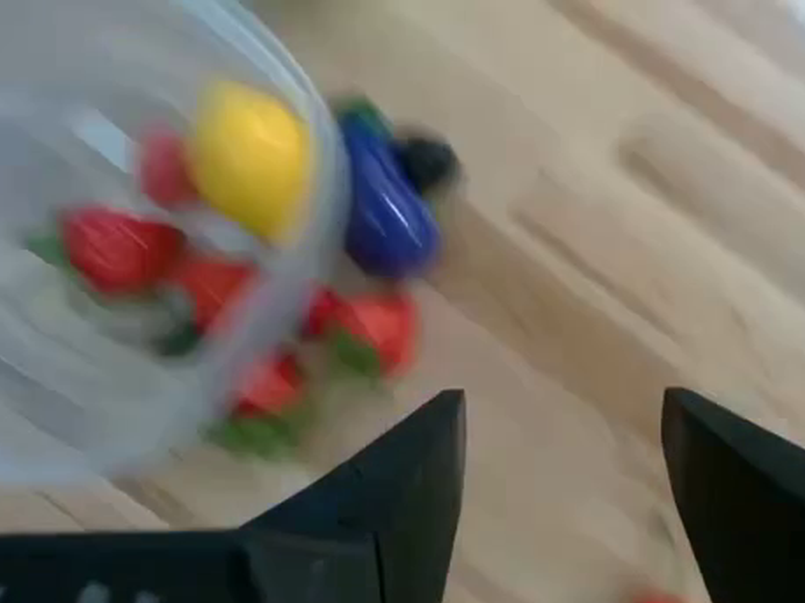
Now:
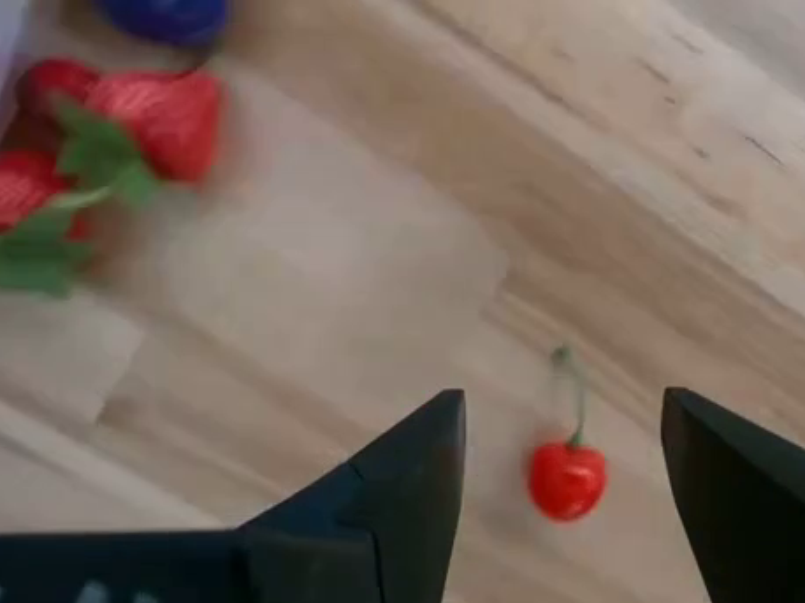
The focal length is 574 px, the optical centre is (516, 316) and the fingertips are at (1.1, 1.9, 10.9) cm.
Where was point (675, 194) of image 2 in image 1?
[734, 388]
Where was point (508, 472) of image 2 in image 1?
out of view
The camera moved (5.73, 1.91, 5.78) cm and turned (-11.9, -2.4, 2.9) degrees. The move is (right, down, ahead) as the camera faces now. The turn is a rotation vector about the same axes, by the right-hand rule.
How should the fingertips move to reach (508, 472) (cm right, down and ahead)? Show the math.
Same point in image 1: out of view, so can't triangulate
Depth by eye ≈ 19.5 cm
Right of the camera = (x - centre x) × depth / focal length = (508 - 516) × 19.5 / 574 = -0.3 cm
Down from the camera = (y - centre y) × depth / focal length = (472 - 316) × 19.5 / 574 = 5.3 cm
Offset = (right, down, depth) - fingertips = (-0.3, 5.3, 19.5) - (1.1, 1.9, 10.9) = (-1.4, 3.4, 8.6) cm
Would closing now pinch that exact spot? no
